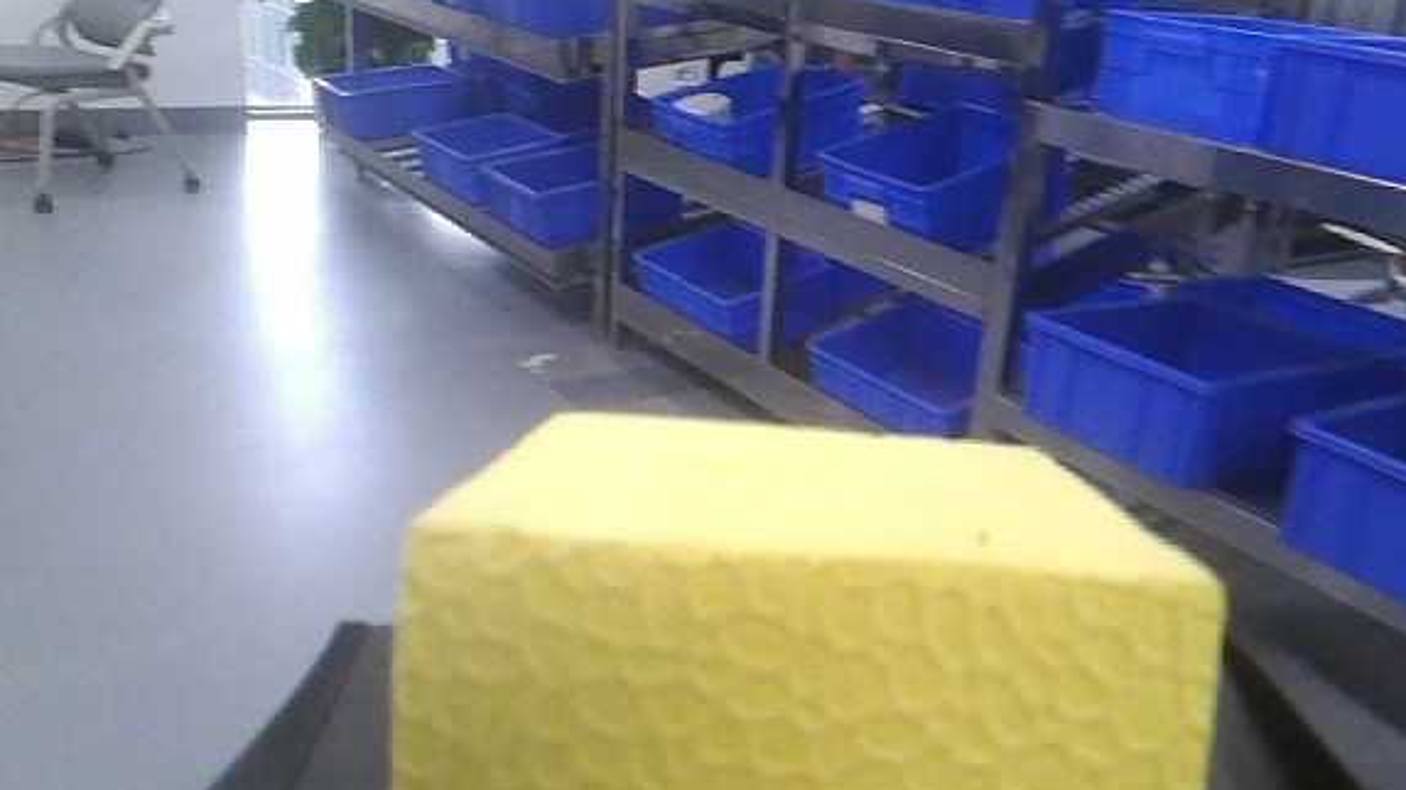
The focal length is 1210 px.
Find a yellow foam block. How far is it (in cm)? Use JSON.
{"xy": [798, 720], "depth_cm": 7.9}
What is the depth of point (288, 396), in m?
2.802
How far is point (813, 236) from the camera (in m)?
2.524
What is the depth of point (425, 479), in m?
2.483
